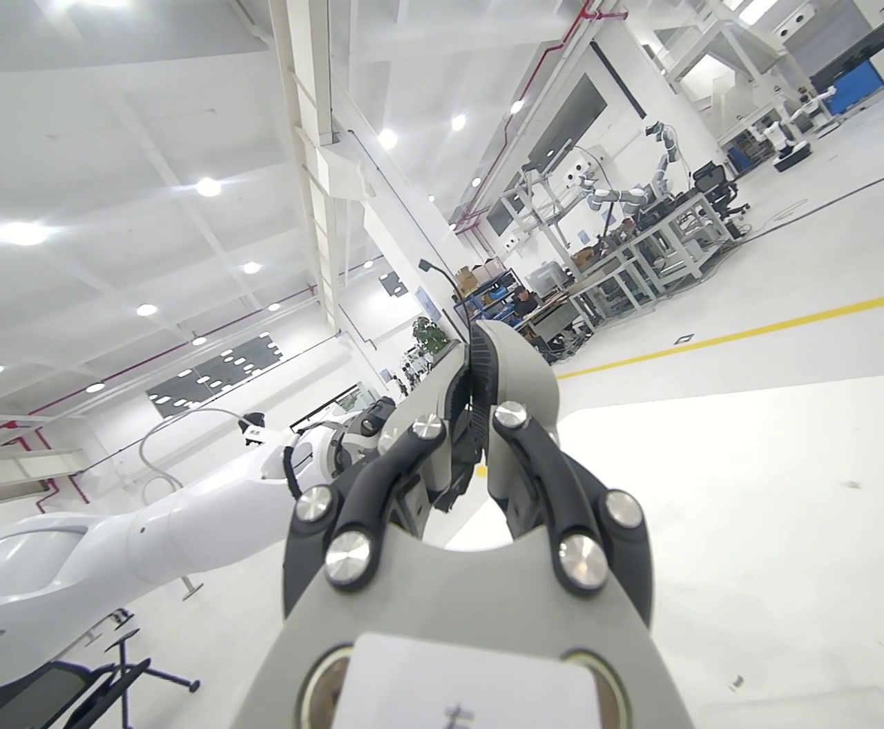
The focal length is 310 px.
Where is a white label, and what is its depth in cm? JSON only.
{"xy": [469, 690], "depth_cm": 4.3}
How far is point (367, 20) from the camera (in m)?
2.581
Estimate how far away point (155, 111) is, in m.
2.528
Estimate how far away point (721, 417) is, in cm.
45.7
